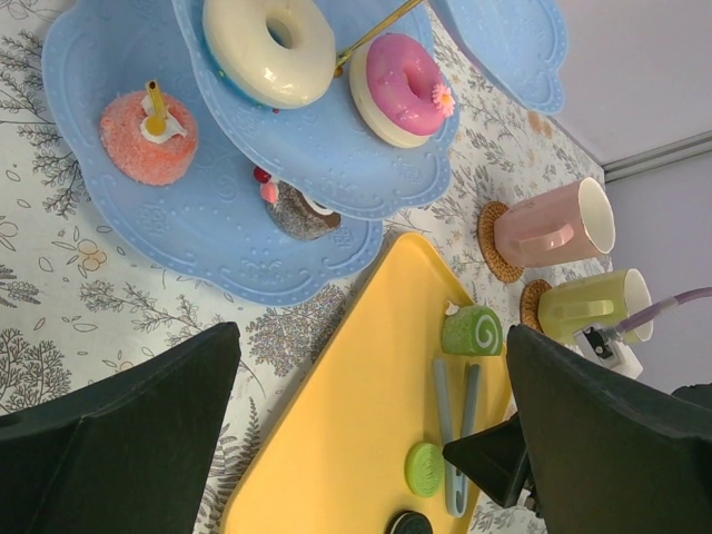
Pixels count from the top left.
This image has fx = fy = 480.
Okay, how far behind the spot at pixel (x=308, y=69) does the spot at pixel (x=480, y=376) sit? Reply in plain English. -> By about 24.8 centimeters.
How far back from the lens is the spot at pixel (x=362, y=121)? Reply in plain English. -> Its depth is about 28.4 centimeters.
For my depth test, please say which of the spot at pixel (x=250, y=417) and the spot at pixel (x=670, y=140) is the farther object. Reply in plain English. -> The spot at pixel (x=670, y=140) is further away.
